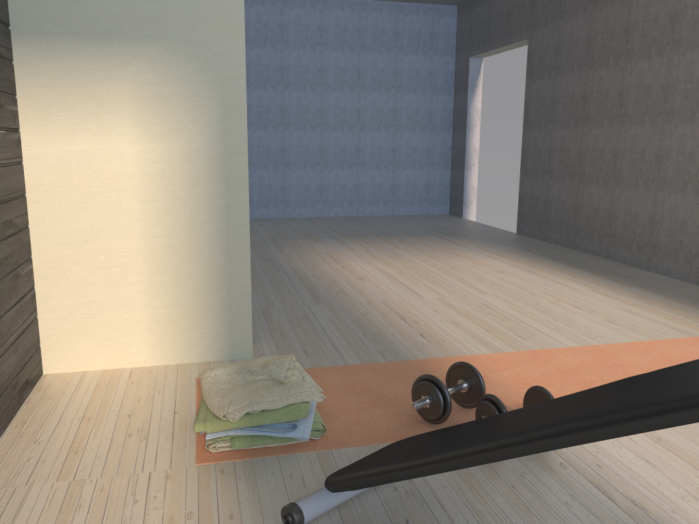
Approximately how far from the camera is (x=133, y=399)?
2.32 m

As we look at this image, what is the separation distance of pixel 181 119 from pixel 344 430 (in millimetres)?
1418

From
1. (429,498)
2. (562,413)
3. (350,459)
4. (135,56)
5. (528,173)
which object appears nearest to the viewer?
(562,413)

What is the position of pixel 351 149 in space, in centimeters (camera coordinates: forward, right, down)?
(803, 3, -149)

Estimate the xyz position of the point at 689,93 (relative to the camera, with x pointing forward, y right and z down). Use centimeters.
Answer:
(430, 241, -120)

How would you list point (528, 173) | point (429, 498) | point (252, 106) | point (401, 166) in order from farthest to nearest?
1. point (401, 166)
2. point (252, 106)
3. point (528, 173)
4. point (429, 498)

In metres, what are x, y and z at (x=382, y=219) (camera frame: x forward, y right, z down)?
(7.88, 0.43, -0.56)

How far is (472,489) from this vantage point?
1.73 m

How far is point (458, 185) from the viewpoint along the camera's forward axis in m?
8.20

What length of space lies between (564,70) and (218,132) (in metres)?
4.31

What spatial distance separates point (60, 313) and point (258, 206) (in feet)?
17.8

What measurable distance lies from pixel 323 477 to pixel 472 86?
686 centimetres

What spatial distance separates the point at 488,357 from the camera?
9.19 ft

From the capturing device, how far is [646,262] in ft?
15.7

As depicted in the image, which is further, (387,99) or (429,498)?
(387,99)

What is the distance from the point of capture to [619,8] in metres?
4.97

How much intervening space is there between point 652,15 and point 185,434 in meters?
4.57

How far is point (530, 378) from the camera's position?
2.55m

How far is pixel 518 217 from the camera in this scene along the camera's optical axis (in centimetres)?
668

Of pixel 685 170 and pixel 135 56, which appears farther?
pixel 685 170

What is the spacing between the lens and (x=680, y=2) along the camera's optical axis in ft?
14.2

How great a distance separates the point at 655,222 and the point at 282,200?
463 centimetres
